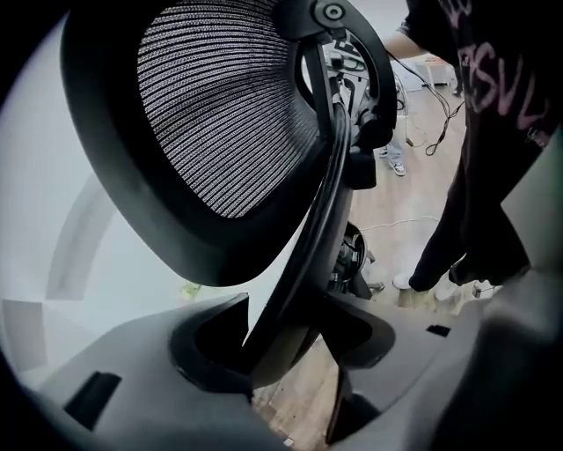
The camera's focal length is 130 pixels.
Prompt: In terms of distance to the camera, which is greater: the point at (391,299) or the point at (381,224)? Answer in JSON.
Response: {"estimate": "point at (381,224)"}

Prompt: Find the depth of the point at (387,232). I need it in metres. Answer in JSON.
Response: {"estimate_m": 0.920}

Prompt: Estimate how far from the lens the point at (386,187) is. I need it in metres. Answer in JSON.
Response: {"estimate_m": 1.112}

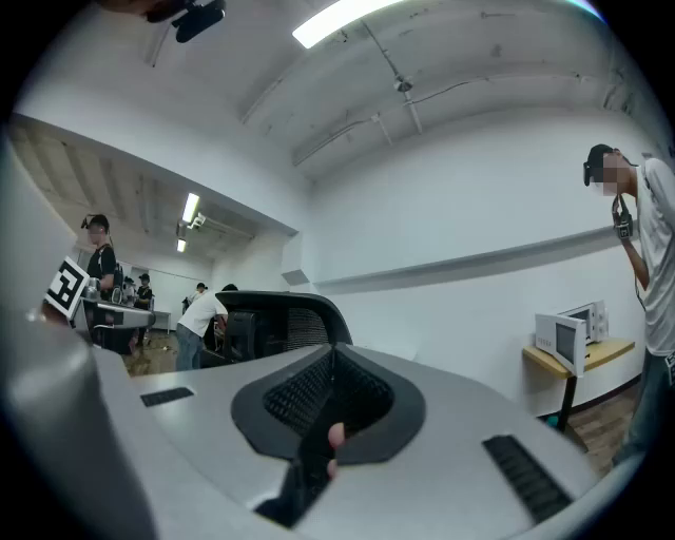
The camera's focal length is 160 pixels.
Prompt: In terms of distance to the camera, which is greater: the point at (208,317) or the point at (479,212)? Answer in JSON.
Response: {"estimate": "point at (208,317)"}

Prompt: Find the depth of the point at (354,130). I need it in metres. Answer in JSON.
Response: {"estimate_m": 1.604}

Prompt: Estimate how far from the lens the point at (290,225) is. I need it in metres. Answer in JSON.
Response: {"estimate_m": 1.969}

